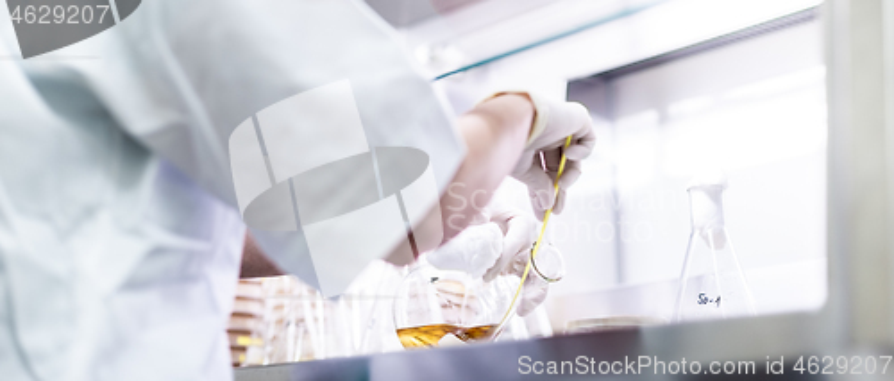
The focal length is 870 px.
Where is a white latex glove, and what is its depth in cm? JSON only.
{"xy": [497, 253], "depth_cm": 108.3}
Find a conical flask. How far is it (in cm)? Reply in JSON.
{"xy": [710, 260], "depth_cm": 95.6}
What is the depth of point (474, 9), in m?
1.186
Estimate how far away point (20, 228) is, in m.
0.885
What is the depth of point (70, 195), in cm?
91.3
